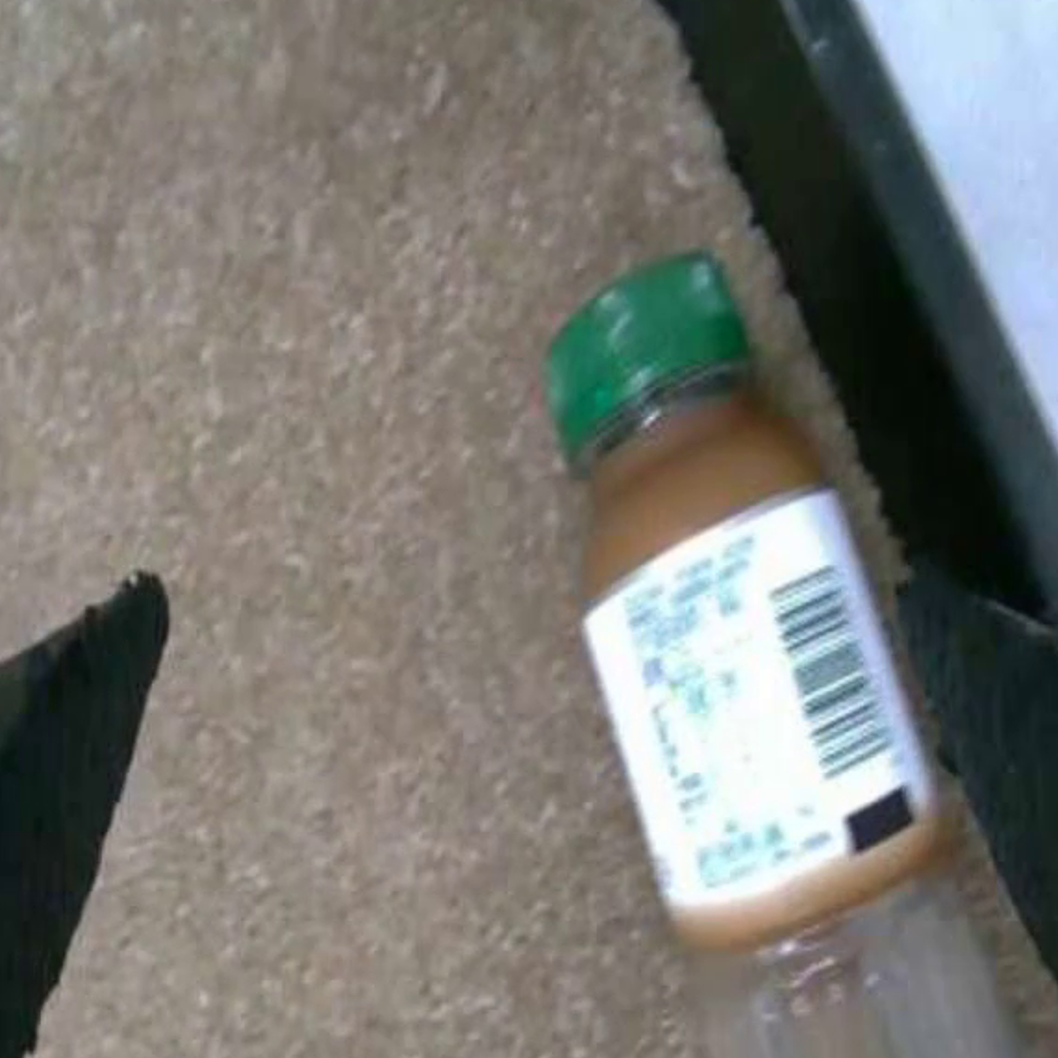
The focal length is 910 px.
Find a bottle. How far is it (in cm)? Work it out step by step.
Location: (738, 643)
Opposite edges: (635, 796), (908, 708)
Span in pixels = sqrt((908 - 635)**2 + (796 - 708)**2) = 287 px
Physical span ~ 5.0 cm
Distance from the camera = focal length * physical span / span in pixels = 910 * 5.0 / 287 = 15.9 cm
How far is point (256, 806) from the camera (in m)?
0.218
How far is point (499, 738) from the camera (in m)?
0.214
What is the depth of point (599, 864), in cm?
21.0
